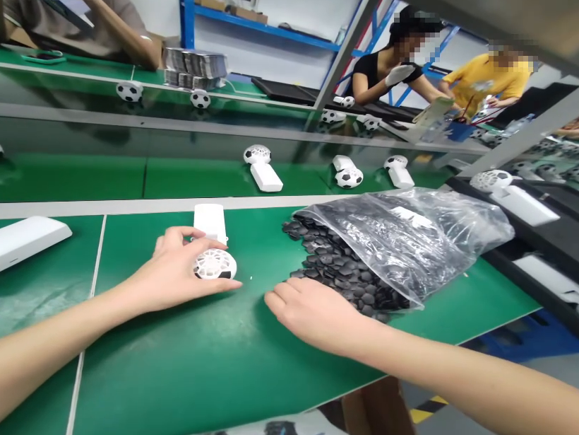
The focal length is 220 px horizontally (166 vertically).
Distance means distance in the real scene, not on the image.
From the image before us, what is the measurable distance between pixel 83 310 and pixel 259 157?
0.464 metres

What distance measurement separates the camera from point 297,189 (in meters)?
1.433

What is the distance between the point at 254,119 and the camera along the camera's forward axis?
1163mm

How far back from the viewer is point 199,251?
0.234m

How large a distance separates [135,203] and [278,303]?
0.312 m

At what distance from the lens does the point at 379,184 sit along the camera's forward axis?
743 millimetres

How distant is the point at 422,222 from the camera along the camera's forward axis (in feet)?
1.401

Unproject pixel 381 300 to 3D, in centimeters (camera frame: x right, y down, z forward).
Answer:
(12.8, 15.6, 31.6)

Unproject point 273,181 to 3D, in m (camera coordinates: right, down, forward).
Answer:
(-0.036, -0.100, 0.465)

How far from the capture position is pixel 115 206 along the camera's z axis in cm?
32.2

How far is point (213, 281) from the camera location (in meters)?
0.222

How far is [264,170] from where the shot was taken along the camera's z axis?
48.9 centimetres

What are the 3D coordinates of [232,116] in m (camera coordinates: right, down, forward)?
(-0.291, -0.668, 1.117)

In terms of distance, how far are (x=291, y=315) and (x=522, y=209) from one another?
0.547 meters

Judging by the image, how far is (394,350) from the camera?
19.5 cm
